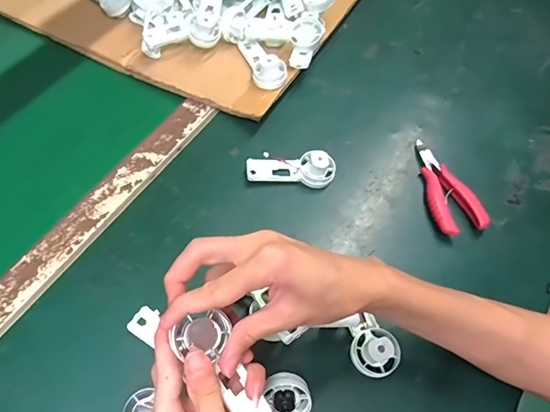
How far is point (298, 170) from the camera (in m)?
0.441
